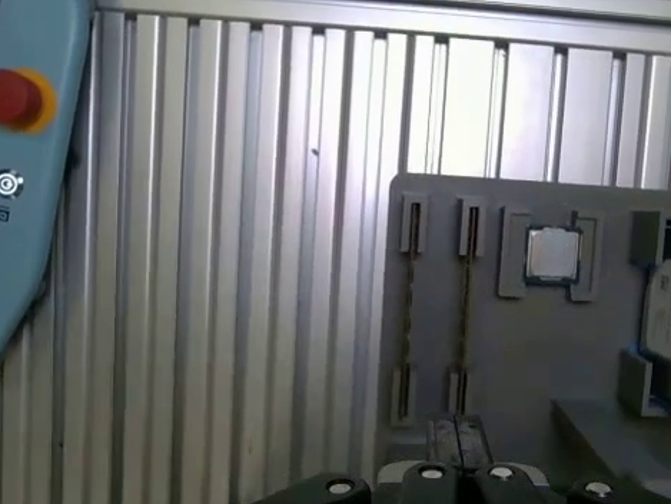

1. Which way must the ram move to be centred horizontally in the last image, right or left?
Left
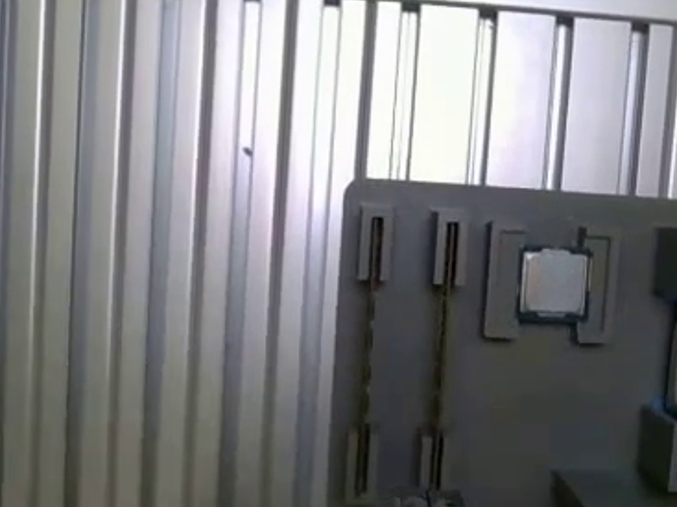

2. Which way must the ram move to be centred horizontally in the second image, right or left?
Left
